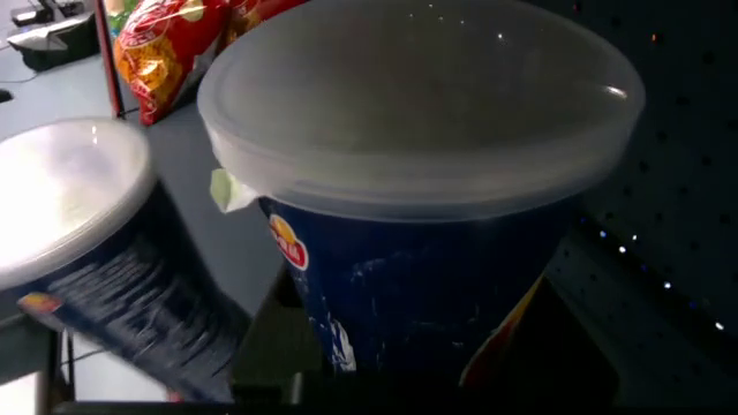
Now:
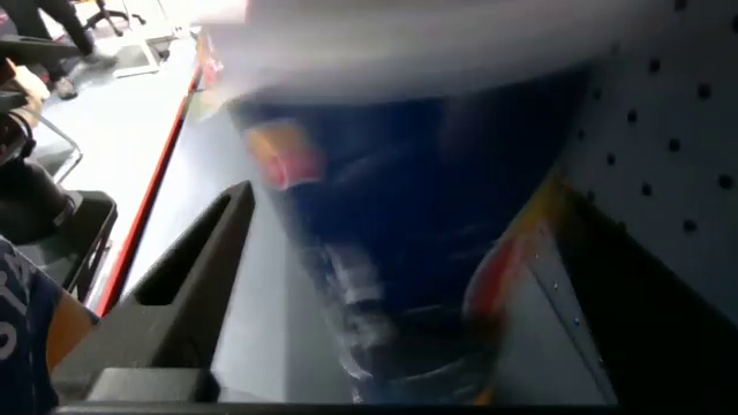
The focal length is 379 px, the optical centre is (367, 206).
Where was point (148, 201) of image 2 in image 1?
hidden
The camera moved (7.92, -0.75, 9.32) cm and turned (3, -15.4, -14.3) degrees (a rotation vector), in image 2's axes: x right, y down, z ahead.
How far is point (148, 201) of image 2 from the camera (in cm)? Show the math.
In image 1: hidden, so can't triangulate
Depth by eye ~ 34.4 cm
